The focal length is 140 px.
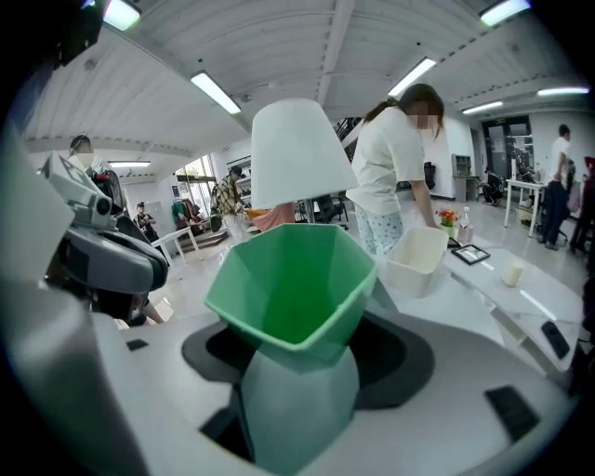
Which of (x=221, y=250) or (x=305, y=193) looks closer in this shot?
(x=305, y=193)

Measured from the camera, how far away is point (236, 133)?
308.6 centimetres

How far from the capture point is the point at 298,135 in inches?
7.04

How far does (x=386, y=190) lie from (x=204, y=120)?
11.709 feet

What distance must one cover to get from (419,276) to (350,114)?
4.686 m

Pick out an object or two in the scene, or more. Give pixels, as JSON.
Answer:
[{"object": "faceted cup", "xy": [292, 278]}]

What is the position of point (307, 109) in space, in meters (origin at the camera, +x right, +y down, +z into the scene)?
(0.009, -0.204, 0.177)

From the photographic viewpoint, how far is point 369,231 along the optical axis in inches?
38.63

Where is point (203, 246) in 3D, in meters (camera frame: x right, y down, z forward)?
(-2.764, 0.269, 3.456)

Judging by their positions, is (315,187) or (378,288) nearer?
(315,187)

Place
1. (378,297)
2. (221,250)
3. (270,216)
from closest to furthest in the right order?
(378,297)
(270,216)
(221,250)

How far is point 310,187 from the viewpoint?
18.3cm

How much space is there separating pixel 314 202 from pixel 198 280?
221.3cm

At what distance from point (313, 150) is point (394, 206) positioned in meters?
0.756

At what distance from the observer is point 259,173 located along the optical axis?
0.204 meters

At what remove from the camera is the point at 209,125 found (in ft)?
7.591

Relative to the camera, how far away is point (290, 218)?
2251mm

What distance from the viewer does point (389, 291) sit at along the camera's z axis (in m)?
0.237
